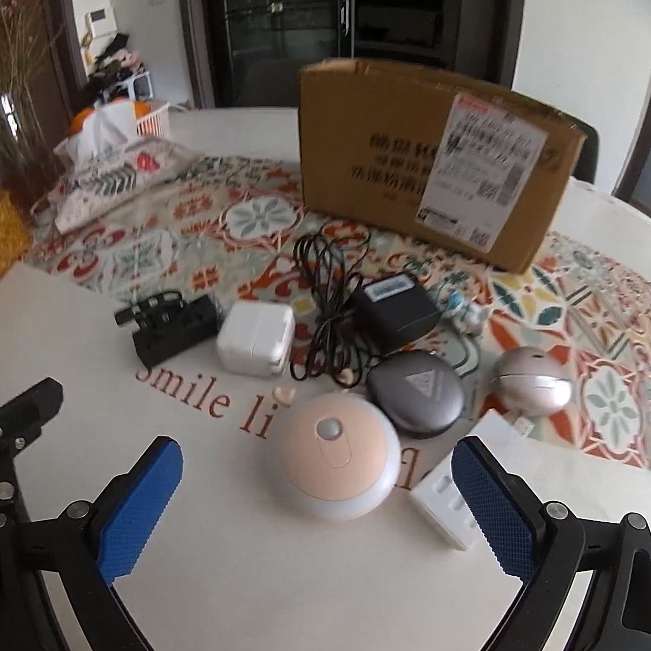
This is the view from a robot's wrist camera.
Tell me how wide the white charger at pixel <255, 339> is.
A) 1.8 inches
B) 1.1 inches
A
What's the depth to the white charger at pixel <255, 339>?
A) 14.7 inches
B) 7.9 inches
B
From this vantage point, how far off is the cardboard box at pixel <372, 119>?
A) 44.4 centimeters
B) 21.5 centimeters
B
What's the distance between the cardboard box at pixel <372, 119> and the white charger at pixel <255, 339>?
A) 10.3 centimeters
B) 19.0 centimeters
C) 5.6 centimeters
B
